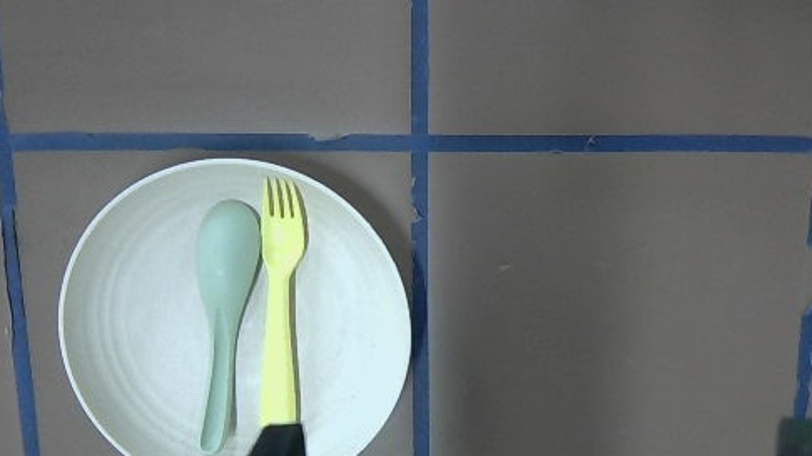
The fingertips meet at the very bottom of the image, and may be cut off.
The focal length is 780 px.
Input: Tell me the end-effector-frame translation to the fork. Report lengths in inches. Leave out the unit. Use signs: + is right and down and forward.
Output: [-5.2, -0.3, +11.2]
Input: By how much should the gripper move forward to bring its tips level with the spoon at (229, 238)? Report lengths in inches. Leave out the unit.
Output: 11.1
Input: what's the side-to-side gap from the fingers to the round white plate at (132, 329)
Report lengths in inches. Leave out the unit. Use signs: + is right.
Output: -8.8
Input: How far to the side of the end effector does the spoon lie? Report lengths in inches. Leave out the unit. Positive means right.
Output: -6.3
Input: Along the line the hand is pointing, how far ahead of the fingertips does the round white plate lie? Report lengths in inches. Leave out the unit.
Output: 11.3
